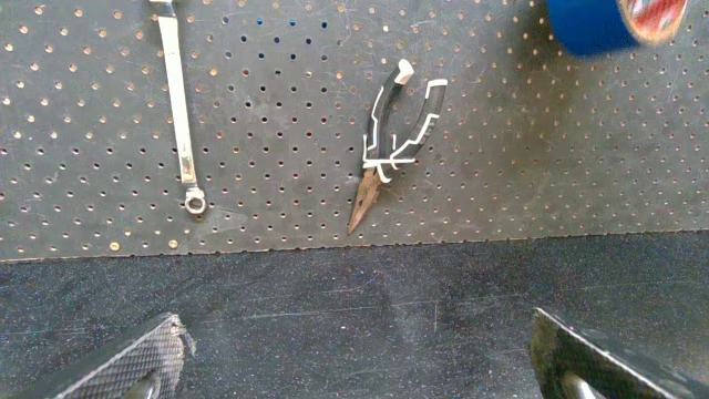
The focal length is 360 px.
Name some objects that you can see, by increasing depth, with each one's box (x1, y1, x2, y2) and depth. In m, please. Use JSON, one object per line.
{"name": "blue tape roll", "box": [548, 0, 640, 57], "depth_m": 0.274}
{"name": "silver wrench", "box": [150, 0, 206, 214], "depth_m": 0.327}
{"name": "black and white pliers", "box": [348, 59, 448, 234], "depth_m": 0.333}

